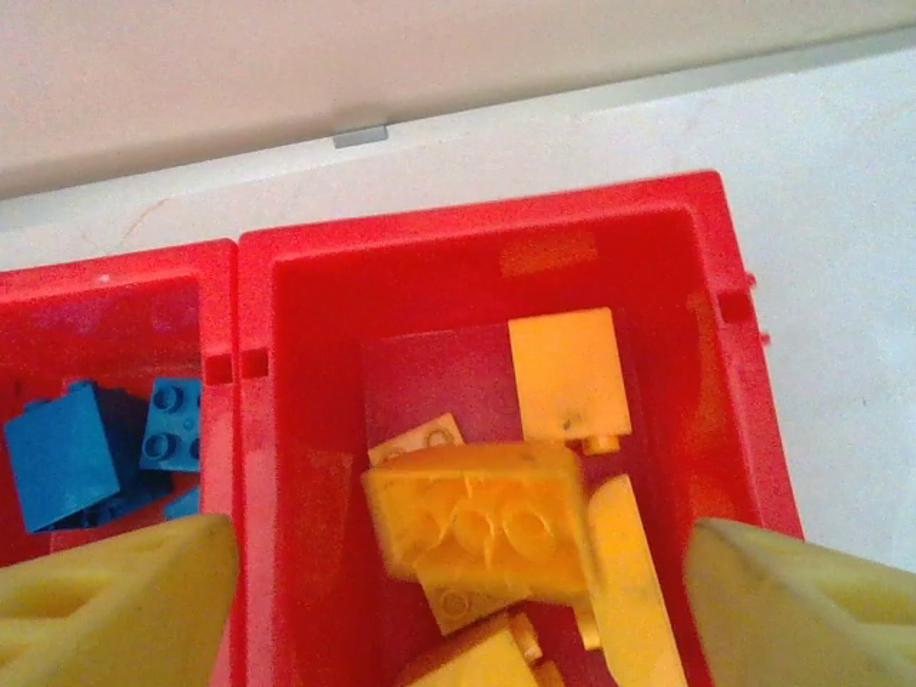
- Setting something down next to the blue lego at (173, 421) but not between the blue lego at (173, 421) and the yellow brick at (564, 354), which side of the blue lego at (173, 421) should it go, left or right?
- Left.
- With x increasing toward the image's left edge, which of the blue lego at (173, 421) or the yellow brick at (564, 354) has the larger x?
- The blue lego.
